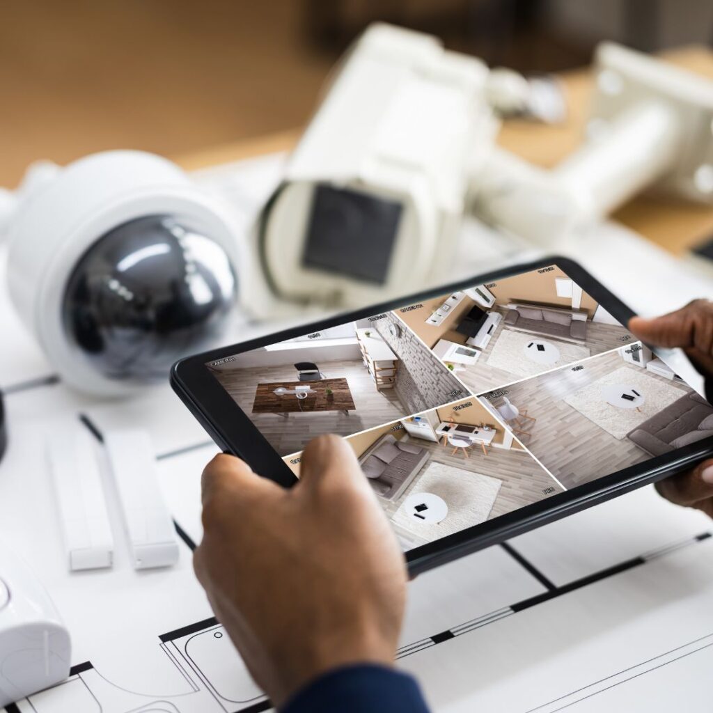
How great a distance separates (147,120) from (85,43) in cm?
46

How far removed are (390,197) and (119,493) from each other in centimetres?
30

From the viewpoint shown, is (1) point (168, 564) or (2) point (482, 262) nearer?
(1) point (168, 564)

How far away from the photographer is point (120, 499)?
22.0 inches

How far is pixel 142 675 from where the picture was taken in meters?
0.46

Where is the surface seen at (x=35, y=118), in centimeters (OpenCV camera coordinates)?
(-71, -53, 202)

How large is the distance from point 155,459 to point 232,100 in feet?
5.49

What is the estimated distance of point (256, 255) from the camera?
73cm

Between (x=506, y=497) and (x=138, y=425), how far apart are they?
304 mm

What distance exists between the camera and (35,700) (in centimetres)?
45

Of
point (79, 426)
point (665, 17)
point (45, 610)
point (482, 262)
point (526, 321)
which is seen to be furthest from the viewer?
point (665, 17)

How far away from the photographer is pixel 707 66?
45.1 inches

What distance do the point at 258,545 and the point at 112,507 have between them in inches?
8.3

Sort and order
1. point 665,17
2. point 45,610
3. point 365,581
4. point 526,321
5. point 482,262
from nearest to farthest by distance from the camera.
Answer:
point 365,581, point 45,610, point 526,321, point 482,262, point 665,17

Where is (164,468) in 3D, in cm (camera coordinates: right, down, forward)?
(-13, 7, 60)

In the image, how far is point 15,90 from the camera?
2105 millimetres

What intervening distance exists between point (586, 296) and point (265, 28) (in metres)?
2.13

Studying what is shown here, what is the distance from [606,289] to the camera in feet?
1.81

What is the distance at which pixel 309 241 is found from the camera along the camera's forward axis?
719 millimetres

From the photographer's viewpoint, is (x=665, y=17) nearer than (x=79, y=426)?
No

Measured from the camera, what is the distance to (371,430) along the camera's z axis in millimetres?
464

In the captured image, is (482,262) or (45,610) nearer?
(45,610)

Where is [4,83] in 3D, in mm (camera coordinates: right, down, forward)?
(-824, -638, 2125)
